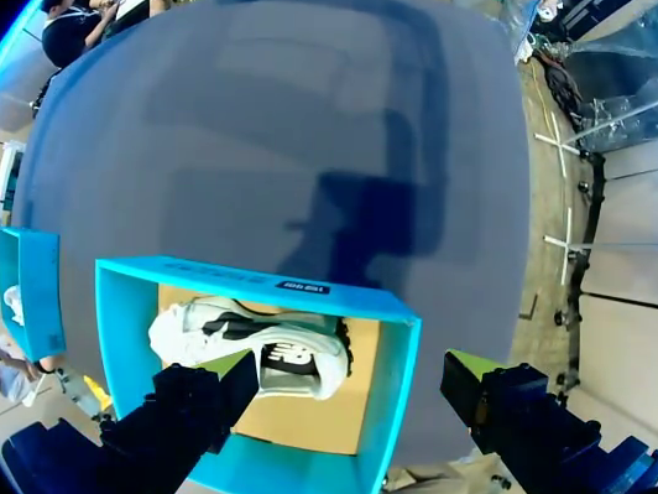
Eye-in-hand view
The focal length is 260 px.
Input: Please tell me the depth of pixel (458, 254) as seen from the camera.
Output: About 347 mm
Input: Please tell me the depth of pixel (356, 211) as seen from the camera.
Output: About 354 mm
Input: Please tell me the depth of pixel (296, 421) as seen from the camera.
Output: About 345 mm
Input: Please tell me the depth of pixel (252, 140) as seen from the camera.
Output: About 363 mm
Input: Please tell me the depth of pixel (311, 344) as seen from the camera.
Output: About 263 mm
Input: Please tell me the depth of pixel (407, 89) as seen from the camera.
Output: About 355 mm
